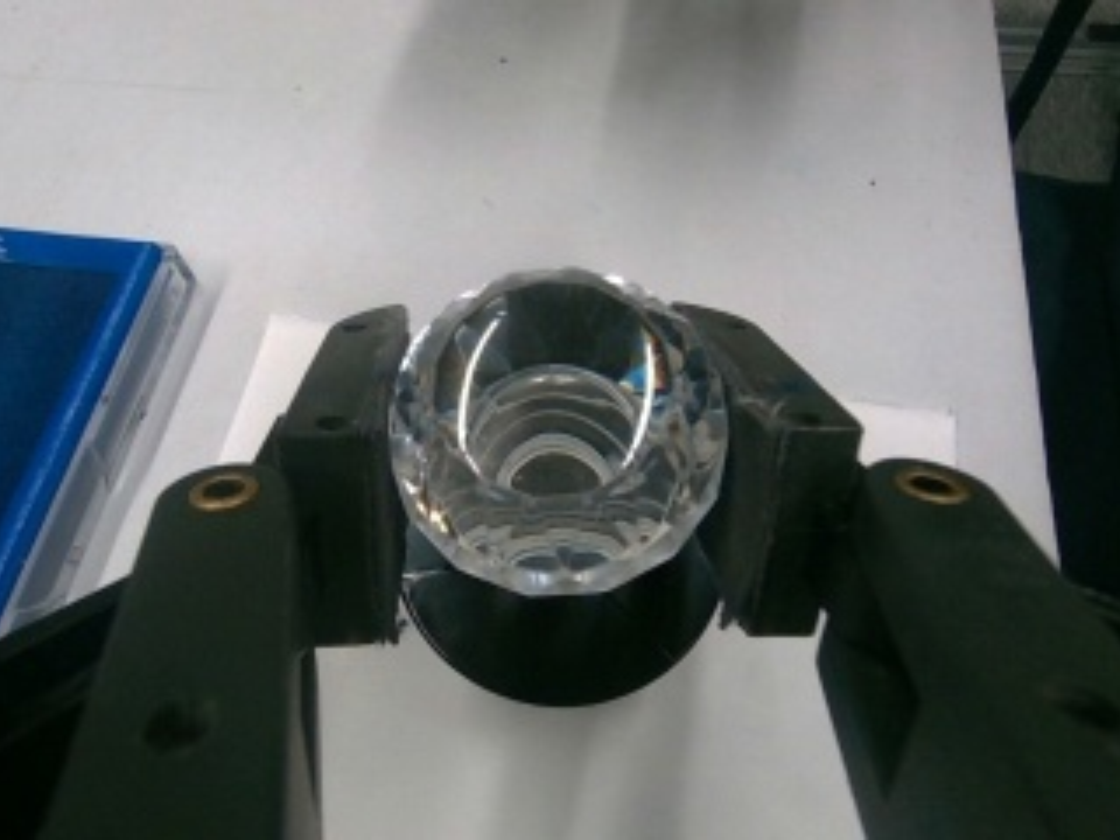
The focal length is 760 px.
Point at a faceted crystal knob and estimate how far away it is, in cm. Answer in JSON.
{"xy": [554, 414], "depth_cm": 10.3}
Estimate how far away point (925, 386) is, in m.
0.16
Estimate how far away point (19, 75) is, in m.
0.23
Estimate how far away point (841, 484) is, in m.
0.08
